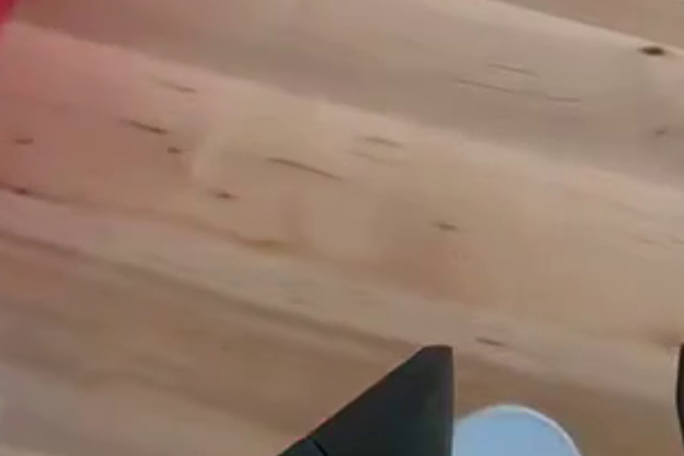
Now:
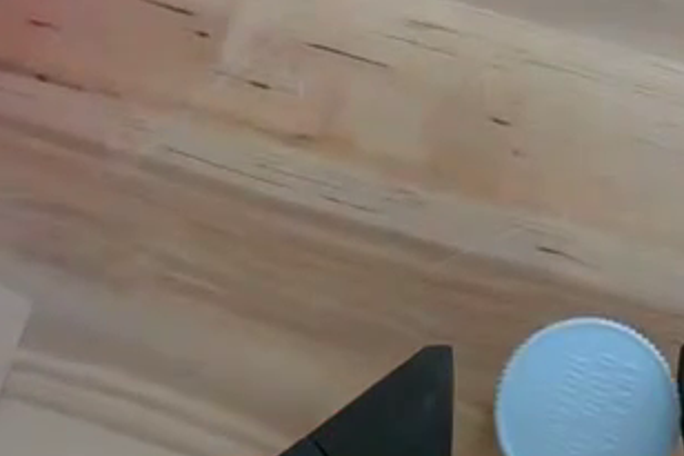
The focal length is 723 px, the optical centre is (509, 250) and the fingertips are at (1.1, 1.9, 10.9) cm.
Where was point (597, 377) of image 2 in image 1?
out of view
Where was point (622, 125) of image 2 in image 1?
[554, 227]
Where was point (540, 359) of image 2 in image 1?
[469, 442]
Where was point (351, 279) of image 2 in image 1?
[310, 372]
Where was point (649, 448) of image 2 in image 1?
out of view
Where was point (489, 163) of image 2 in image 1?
[435, 264]
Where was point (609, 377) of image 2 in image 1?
out of view
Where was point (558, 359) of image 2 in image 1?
[485, 442]
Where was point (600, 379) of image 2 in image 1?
out of view
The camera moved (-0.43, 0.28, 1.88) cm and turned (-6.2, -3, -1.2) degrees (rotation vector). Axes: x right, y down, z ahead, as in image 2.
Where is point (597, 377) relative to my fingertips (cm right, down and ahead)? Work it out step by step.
Same point in image 1: out of view, so can't triangulate
Depth by eye ≈ 9.8 cm
Right of the camera = (x - centre x) × depth / focal length = (597 - 509) × 9.8 / 723 = 1.2 cm
Down from the camera = (y - centre y) × depth / focal length = (377 - 250) × 9.8 / 723 = 1.7 cm
From the fingertips = (right, down, depth) - fingertips = (1.2, 1.7, 9.8) - (1.1, 1.9, 10.9) = (0.1, -0.2, -1.1) cm
Between the fingers? yes
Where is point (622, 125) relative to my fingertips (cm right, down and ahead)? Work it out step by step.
Same point in image 1: (554, 227)
Lens distortion: small
Corrected for the turn = (554, 227) rotated by (6.2, 3, 1.2) degrees = (594, 149)
Parallax in x = 594 - 622 = -28 px
Pixels from centre = 594 - 509 = 85 px
Depth = (focal length × move right - pixels from centre × move ahead) / parallax = (723 × (-0.43) - 85 × 1.88) / (-28) = (-310.89 - 159.8) / (-28) = -470.69 / (-28) = 16.8 cm
Right of the camera = (x - centre x) × depth / focal length = (622 - 509) × 16.8 / 723 = 2.6 cm
Down from the camera = (y - centre y) × depth / focal length = (125 - 250) × 16.8 / 723 = -2.9 cm
From the fingertips = (right, down, depth) - fingertips = (2.6, -2.9, 16.8) - (1.1, 1.9, 10.9) = (1.5, -4.8, 5.9) cm
Between the fingers? no
